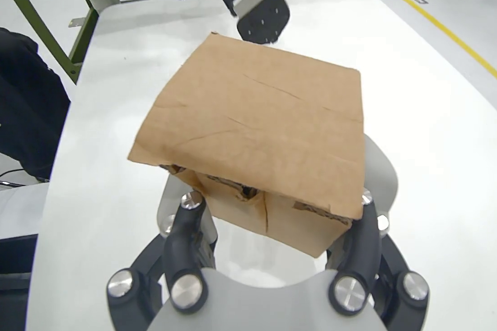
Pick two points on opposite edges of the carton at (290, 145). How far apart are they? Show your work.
Real size ≈ 8.3 cm
Opposite edges: (161, 92), (364, 175)
Size in pixels = √((364 - 161)² + (175 - 92)²) = 219 px
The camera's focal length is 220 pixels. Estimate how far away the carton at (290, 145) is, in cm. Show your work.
Depth = focal length · real size / size in pixels = 220 · 8.3 / 219 = 8.3 cm
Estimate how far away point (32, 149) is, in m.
0.53
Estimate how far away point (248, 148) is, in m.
0.08
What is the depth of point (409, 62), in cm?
34.8
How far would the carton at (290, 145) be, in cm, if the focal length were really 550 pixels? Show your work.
Depth = focal length · real size / size in pixels = 550 · 8.3 / 219 = 20.8 cm
